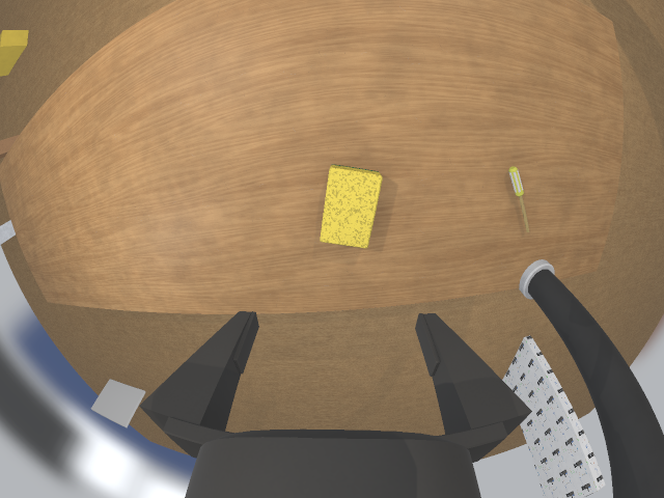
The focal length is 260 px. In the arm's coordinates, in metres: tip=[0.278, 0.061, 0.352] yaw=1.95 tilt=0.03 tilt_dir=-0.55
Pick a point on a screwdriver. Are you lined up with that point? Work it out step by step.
Screwdriver: pixel (519, 191)
Spot straight below the gripper: (343, 185)
Error right in the image ≈ 0.294 m
Error up in the image ≈ 0.009 m (measured in the arm's xy plane; from this camera angle, the point appears below the landing spot)
Image right, in the arm's axes = (cos(yaw), sin(yaw)) = (cos(1.95), sin(1.95)) = (-0.370, 0.929)
Image up, in the arm's axes = (-sin(yaw), cos(yaw)) = (-0.929, -0.370)
Move = error right × image right + error up × image up = 0.294 × (-0.370, 0.929) + 0.009 × (-0.929, -0.370) = (-0.117, 0.270) m
New position = tip + move = (0.278, 0.061) + (-0.117, 0.270) = (0.161, 0.331) m
Distance to move = √((-0.117)² + 0.270²) = 0.294 m
Lined up (within 0.02 m)? 0.294 ≥ 0.02, so no
